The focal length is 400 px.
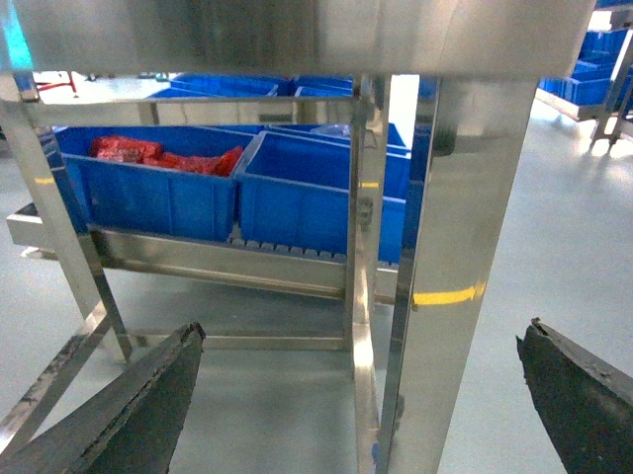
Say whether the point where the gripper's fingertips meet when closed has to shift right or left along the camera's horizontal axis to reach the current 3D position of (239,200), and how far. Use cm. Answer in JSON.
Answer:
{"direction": "left", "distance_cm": 20.4}

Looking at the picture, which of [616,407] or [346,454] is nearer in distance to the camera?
[616,407]

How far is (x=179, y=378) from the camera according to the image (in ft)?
0.298

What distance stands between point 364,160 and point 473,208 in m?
0.577

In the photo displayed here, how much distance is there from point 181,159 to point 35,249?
41.3 centimetres

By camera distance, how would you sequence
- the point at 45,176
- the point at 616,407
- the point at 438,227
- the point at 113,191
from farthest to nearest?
the point at 113,191 → the point at 45,176 → the point at 438,227 → the point at 616,407

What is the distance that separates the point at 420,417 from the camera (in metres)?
0.234

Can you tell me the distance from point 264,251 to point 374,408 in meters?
0.421

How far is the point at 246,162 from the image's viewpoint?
3.080 feet

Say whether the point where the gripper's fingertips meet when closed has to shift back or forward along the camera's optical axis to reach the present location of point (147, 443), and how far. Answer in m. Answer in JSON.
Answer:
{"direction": "back", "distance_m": 0.021}

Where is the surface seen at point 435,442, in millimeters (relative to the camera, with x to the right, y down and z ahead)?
(70, 123, 247)

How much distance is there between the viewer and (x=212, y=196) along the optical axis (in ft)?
2.942

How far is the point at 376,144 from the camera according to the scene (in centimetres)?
72.0

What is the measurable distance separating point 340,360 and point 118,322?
54.3 centimetres

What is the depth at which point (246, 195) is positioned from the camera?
89.9 cm

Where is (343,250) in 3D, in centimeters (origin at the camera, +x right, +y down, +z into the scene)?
(5.1, 1.1, 98.1)

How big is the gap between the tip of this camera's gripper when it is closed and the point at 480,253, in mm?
103

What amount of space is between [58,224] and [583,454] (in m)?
0.881

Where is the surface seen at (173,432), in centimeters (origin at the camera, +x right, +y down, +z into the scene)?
(-3.4, 4.3, 9.0)

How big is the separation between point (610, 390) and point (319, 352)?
1.011 meters

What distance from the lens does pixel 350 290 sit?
0.853 metres

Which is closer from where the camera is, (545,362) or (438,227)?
(545,362)

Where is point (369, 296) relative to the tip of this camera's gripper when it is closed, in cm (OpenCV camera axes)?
(8.9, 8.5, 73.9)

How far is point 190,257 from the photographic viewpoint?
925 millimetres

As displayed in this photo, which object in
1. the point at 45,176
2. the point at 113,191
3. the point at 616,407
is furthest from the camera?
the point at 113,191

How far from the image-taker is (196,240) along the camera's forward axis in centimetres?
91.3

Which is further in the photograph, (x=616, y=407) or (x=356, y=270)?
(x=356, y=270)
